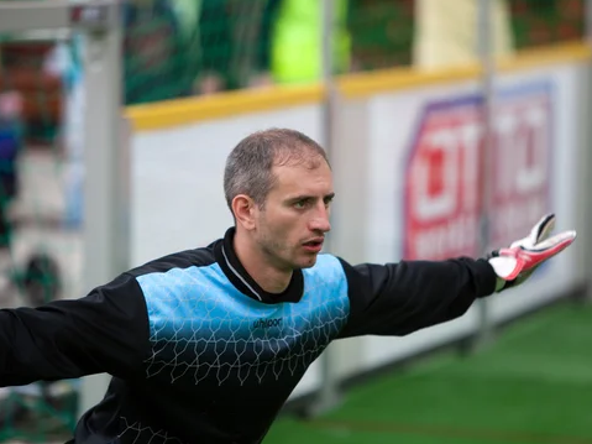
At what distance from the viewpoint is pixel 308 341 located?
8.20 metres

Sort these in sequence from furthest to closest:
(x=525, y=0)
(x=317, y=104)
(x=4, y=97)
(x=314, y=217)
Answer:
(x=525, y=0) > (x=4, y=97) > (x=317, y=104) > (x=314, y=217)

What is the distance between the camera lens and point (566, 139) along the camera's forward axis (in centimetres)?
2102

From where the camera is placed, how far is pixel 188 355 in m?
7.66

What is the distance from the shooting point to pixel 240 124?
46.8 feet

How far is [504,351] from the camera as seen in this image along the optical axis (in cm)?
1827

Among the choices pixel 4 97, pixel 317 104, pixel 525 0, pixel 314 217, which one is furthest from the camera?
pixel 525 0

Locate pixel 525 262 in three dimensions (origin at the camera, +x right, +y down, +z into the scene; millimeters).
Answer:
(703, 125, 8737)

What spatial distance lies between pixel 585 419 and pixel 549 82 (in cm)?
566

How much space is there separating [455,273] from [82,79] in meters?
3.82

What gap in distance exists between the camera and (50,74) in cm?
2131

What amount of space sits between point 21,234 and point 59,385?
12.7 feet

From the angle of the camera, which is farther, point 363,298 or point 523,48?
point 523,48

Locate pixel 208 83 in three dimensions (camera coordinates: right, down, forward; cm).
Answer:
(-50, -79, 1632)

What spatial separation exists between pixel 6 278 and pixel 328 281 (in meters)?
7.49

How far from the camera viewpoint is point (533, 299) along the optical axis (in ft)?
66.1

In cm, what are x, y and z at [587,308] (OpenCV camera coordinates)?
(215, 64, 2103)

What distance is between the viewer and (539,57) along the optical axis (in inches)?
791

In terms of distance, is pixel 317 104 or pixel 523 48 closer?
pixel 317 104

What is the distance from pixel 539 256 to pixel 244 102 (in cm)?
567

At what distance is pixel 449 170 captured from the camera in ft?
58.1

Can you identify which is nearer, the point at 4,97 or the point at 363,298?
the point at 363,298

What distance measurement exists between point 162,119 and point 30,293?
237 cm
